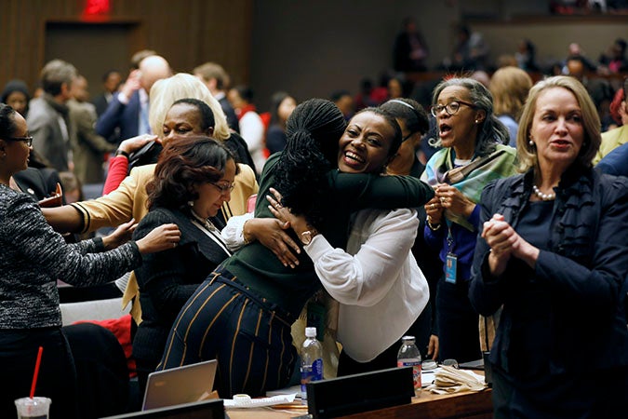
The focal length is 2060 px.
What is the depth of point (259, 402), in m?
6.125
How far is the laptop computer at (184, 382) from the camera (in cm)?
565.6
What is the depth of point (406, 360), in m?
6.730
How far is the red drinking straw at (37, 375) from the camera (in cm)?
561.3
